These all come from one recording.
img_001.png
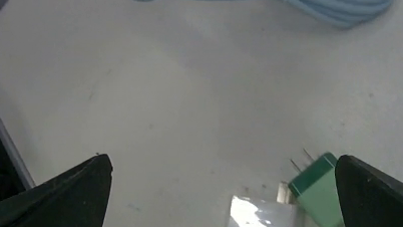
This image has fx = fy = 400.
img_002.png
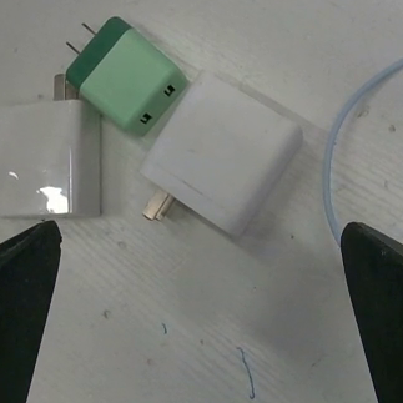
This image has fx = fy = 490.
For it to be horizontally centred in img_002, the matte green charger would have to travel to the right.
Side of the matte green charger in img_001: right.
